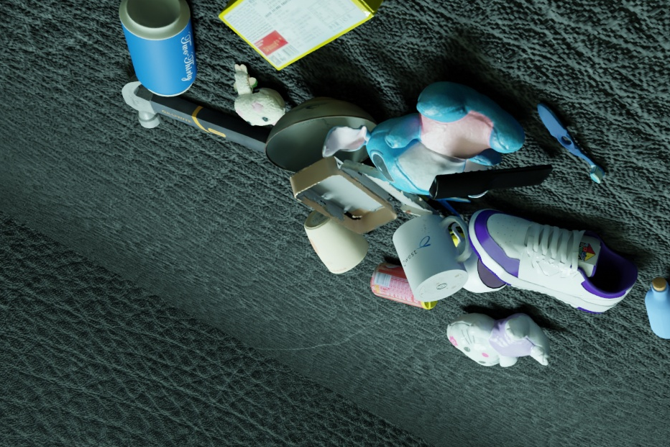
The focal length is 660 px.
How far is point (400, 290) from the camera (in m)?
1.223
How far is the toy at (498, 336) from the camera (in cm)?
127.2
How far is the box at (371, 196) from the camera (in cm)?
94.2
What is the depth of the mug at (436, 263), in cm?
95.2
